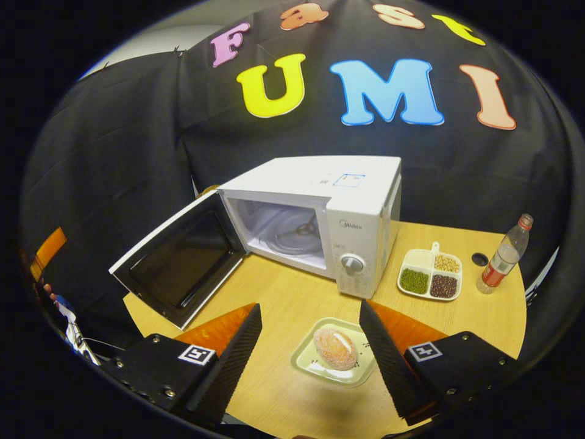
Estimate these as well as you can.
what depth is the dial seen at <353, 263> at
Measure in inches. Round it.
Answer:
12 in
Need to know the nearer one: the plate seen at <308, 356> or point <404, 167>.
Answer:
the plate seen at <308, 356>
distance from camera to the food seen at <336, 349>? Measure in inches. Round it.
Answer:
10 in
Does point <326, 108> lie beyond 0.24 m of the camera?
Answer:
yes
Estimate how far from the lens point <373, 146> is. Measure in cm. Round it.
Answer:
55 cm
